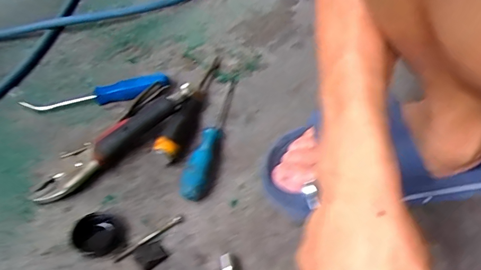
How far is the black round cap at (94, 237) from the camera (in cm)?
43.1
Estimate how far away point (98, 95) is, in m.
0.561
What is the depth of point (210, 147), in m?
0.496
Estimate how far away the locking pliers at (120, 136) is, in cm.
50.6
